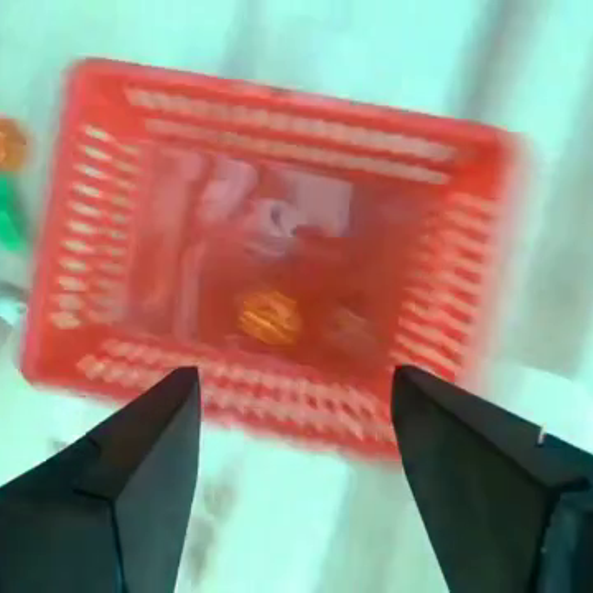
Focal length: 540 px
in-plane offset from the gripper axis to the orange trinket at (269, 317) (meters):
left 0.004, down 0.035
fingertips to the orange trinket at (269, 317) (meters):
0.124
